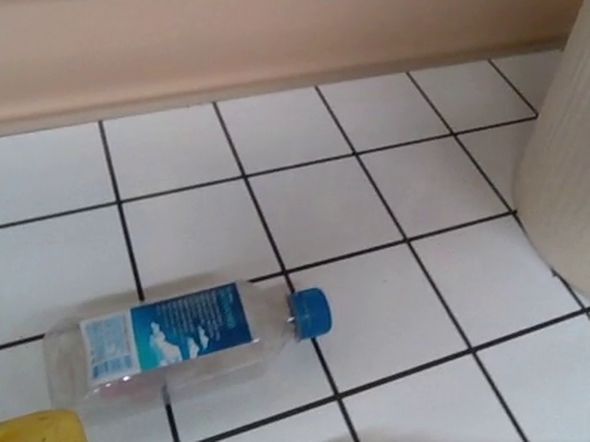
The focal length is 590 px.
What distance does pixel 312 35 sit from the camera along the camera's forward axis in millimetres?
576

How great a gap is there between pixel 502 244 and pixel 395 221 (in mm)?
87

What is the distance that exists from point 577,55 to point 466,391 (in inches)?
9.11

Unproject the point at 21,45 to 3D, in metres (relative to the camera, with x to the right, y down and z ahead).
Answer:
(-0.219, -0.141, 0.490)

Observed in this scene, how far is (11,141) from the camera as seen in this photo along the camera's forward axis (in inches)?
19.58

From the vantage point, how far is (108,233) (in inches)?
17.40

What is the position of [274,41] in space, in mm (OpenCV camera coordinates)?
(-19, -172, 568)

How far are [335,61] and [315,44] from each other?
34 millimetres

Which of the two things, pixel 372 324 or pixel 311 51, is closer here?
pixel 372 324

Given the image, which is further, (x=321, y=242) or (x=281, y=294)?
(x=321, y=242)

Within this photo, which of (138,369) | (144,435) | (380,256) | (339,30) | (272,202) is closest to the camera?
(138,369)

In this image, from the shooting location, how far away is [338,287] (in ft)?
1.387

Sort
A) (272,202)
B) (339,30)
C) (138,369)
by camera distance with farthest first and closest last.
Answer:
(339,30), (272,202), (138,369)

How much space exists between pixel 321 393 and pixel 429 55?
0.412m

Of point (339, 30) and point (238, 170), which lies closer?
point (238, 170)

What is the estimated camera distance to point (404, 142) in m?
0.527

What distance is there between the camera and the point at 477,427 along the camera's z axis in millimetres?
360

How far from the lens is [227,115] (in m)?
0.535

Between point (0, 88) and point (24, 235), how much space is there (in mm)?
150

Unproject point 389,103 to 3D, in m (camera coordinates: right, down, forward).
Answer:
(0.091, -0.112, 0.562)

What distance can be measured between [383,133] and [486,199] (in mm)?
111

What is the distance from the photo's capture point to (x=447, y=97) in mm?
574

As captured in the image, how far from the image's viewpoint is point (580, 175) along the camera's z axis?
385 millimetres
